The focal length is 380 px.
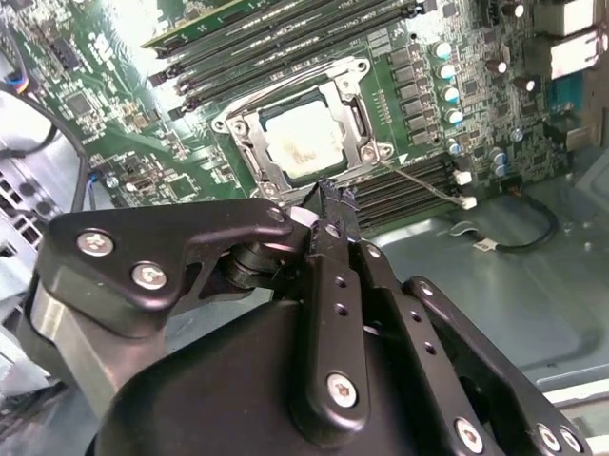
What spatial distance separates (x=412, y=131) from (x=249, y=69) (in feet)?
0.352

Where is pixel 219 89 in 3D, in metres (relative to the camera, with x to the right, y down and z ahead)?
(-0.049, -0.081, 0.223)

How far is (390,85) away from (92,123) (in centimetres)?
18.6

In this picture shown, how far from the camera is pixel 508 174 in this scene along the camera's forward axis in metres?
0.258

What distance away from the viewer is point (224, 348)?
67 mm

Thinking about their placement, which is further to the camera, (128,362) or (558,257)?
(558,257)

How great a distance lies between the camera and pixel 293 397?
0.063 m

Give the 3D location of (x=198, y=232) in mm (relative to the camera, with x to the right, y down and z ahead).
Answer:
(-24, 1, 87)

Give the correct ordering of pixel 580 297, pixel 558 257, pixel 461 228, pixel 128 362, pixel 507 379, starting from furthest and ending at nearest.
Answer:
pixel 461 228, pixel 558 257, pixel 580 297, pixel 507 379, pixel 128 362

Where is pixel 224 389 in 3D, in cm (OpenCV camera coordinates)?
(-1.3, 2.6, 6.0)

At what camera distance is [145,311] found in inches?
2.55

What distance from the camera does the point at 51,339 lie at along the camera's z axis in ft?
0.236

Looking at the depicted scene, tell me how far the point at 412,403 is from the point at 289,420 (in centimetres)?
2.6

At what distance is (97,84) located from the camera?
22.4cm

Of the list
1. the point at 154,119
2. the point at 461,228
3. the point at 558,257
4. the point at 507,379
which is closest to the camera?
the point at 507,379

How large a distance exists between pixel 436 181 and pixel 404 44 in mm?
92

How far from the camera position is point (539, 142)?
24.6 cm

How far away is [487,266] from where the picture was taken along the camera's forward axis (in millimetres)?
227

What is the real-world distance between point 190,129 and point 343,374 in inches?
8.25

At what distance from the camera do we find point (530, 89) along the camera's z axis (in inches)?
8.51

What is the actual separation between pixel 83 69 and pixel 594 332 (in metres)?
0.301

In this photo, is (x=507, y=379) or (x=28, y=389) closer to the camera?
(x=507, y=379)

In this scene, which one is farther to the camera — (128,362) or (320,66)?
(320,66)
